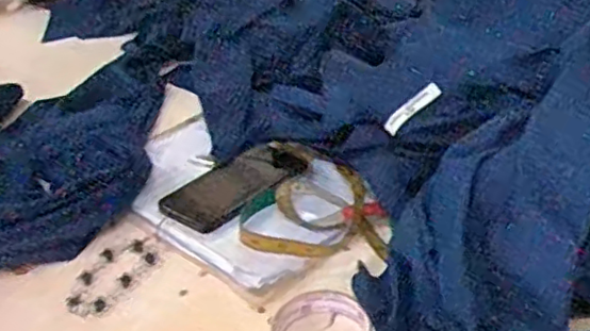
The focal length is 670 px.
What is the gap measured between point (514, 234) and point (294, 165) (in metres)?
0.268

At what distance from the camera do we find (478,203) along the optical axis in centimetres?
57.1

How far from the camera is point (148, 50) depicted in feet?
3.301

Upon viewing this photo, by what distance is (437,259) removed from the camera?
567 millimetres

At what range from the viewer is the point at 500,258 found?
0.549 m

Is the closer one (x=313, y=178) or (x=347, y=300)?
(x=347, y=300)

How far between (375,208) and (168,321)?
0.229m

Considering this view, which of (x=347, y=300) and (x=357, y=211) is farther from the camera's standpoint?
(x=357, y=211)

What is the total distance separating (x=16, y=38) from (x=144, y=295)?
2.315 ft

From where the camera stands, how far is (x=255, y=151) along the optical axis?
77.0cm

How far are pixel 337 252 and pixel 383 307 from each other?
0.087 meters

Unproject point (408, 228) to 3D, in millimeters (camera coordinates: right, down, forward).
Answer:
(103, 57, 609)

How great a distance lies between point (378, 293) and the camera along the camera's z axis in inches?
22.47

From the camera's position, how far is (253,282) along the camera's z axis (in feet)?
1.983

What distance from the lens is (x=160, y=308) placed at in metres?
0.604

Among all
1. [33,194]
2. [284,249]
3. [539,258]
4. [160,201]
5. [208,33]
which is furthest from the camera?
[208,33]

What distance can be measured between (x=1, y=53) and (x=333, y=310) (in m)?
0.827

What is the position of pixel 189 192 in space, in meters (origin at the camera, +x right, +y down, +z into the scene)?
(-0.112, 0.028, 0.703)

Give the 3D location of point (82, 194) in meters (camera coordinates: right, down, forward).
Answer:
(-0.292, 0.040, 0.916)

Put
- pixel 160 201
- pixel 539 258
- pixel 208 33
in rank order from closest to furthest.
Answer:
pixel 539 258
pixel 160 201
pixel 208 33

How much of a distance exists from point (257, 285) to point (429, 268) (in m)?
0.154

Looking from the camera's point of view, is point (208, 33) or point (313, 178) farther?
point (208, 33)

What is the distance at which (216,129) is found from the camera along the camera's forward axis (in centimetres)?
82.4
